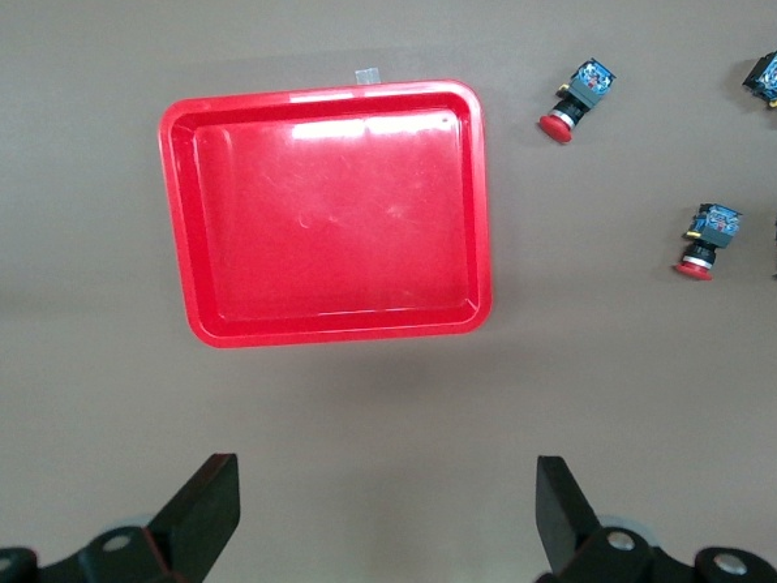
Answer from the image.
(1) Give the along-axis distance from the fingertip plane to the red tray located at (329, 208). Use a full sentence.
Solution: For the fingertips to be even with the red tray located at (329, 208), the arm must advance 39.5 centimeters.
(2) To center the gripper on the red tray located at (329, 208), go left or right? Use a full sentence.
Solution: The lateral correction needed for the red tray located at (329, 208) is to the left.
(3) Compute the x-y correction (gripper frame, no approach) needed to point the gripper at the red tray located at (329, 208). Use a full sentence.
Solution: To center the red tray located at (329, 208) on the tool axis, the gripper moves 9.0 centimeters to the left and 10.1 centimeters up.
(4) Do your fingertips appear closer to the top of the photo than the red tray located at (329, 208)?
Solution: No.
